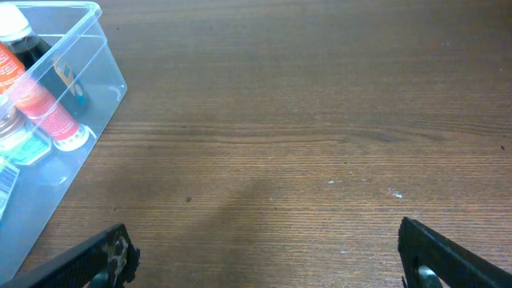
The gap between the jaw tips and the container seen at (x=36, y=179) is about 0.215 m.
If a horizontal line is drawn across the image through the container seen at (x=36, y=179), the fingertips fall below it.
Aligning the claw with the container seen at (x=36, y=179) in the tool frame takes 0.181 m left and 0.045 m down.
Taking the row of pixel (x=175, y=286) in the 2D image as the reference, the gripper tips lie above it.
